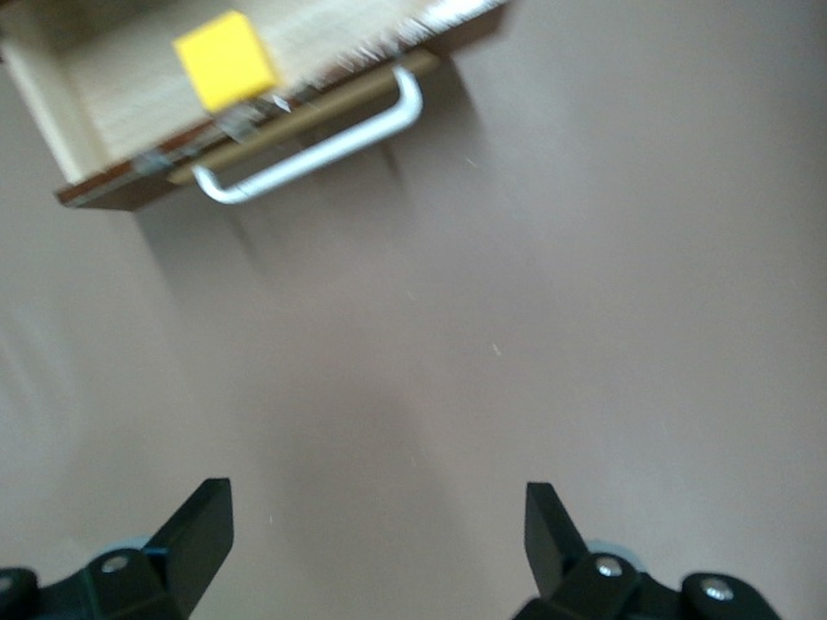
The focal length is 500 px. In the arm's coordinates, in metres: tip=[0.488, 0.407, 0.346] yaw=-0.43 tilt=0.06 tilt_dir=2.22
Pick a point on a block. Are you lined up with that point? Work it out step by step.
Block: at (226, 58)
Where the gripper would land: (420, 338)
Offset right in the picture ≈ -0.120 m
Offset up in the picture ≈ 0.213 m
Picture right, in the arm's axes = (cos(yaw), sin(yaw)) = (cos(-0.43), sin(-0.43)) = (0.909, -0.417)
Picture up, in the arm's axes = (-sin(yaw), cos(yaw)) = (0.417, 0.909)
Move = offset right * picture right + offset up * picture up = -0.120 * (0.909, -0.417) + 0.213 * (0.417, 0.909) = (-0.020, 0.244) m
Goal = tip + move = (0.488, 0.407) + (-0.020, 0.244) = (0.468, 0.651) m
Distance to move = sqrt((-0.020)^2 + 0.244^2) = 0.245 m
Lined up (within 0.02 m)? 0.245 >= 0.02, so no
